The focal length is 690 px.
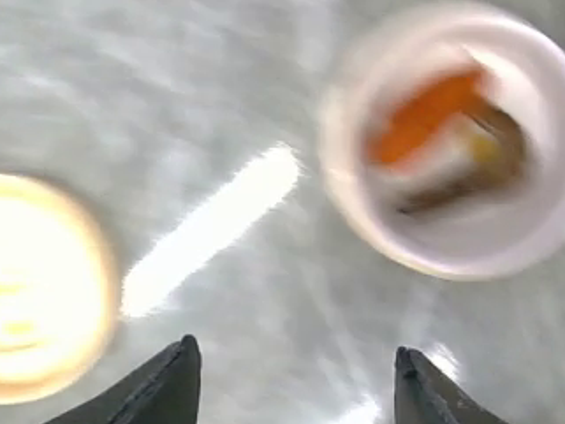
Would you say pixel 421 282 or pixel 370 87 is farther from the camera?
pixel 421 282

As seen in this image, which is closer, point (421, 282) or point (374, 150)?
point (374, 150)

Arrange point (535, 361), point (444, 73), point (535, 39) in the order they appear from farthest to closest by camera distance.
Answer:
point (535, 361) > point (444, 73) > point (535, 39)

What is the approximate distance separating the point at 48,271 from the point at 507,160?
0.768 ft

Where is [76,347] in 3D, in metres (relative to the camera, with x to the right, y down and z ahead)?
(-0.106, 0.070, 0.358)

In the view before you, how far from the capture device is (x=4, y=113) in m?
0.363

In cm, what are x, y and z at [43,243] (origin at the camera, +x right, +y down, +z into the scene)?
(-12.1, 1.7, 35.5)

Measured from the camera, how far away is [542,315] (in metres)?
0.344

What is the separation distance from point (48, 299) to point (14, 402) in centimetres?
5.7

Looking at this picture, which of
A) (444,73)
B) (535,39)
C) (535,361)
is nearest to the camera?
(535,39)

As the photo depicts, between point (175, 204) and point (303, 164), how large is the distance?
0.226 ft

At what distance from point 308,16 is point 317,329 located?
15.7 centimetres

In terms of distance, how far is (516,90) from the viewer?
0.314 metres

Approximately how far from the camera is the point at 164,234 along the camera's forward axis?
0.359m

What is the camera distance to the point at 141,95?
0.356m

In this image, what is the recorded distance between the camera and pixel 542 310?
344 mm

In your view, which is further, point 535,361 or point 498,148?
point 535,361

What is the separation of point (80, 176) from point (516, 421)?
26.0 cm

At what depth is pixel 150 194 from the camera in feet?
1.176

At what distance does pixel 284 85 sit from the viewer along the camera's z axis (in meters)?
0.350

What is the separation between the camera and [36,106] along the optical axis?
0.361 meters

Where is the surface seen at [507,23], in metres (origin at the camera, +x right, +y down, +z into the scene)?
(0.093, -0.077, 0.285)

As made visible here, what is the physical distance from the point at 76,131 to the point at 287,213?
115 millimetres
